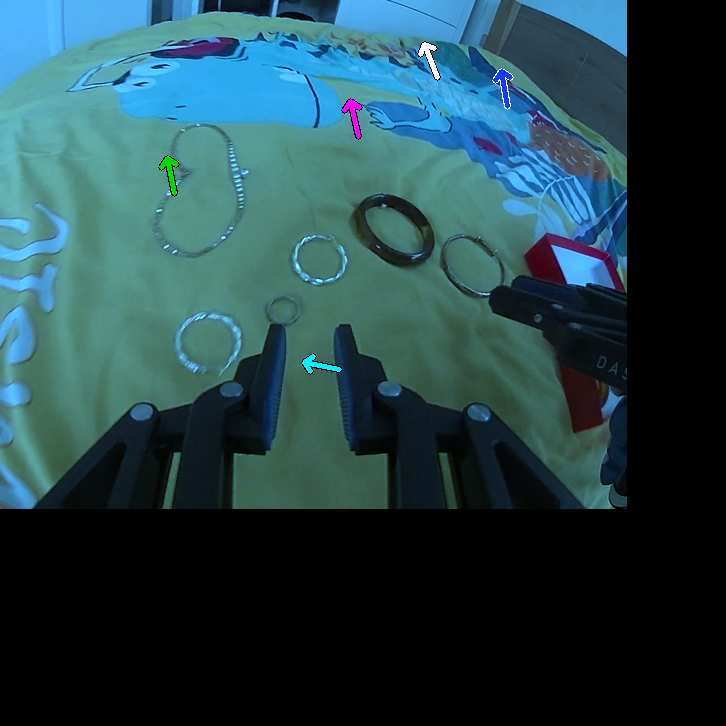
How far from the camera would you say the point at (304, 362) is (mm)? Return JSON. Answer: {"result_mm": 162}
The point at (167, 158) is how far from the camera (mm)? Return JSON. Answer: {"result_mm": 241}
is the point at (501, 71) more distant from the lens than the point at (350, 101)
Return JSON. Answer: {"result": true}
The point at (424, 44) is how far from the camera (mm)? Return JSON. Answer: {"result_mm": 842}
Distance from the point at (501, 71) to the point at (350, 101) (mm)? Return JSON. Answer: {"result_mm": 783}
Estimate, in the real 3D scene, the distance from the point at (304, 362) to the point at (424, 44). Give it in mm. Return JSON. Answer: {"result_mm": 1156}
